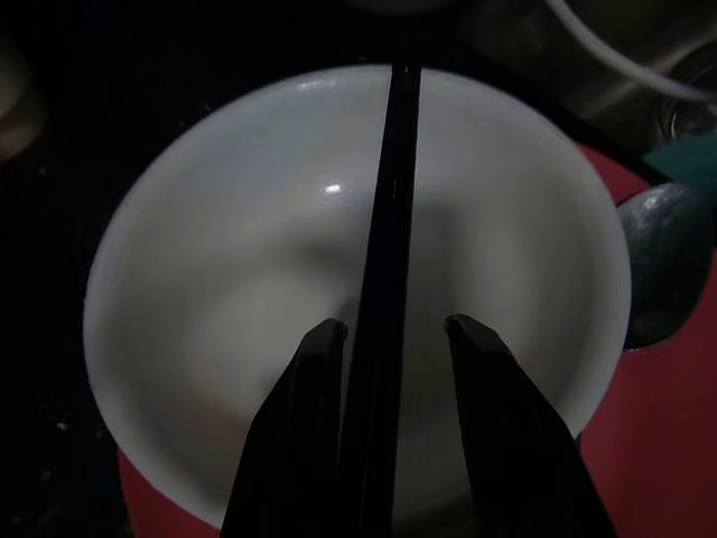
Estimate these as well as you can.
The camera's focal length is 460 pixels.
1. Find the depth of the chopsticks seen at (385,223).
About 10.8 cm
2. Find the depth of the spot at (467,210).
About 15.5 cm
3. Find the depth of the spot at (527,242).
About 14.0 cm
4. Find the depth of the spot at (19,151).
About 24.2 cm
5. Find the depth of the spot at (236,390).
About 14.6 cm
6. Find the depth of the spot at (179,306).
About 14.9 cm
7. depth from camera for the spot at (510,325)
About 14.0 cm
